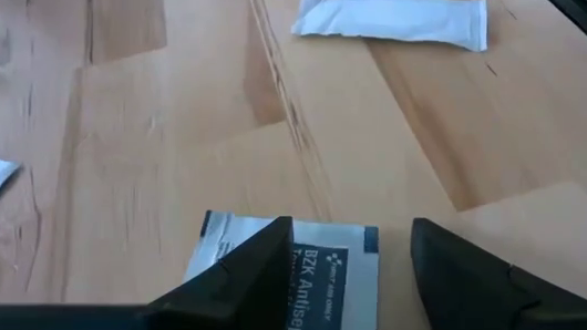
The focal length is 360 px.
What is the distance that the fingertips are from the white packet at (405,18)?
13.0 centimeters
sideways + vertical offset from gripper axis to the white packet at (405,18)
right: 3.1 centimeters; up: 7.0 centimeters
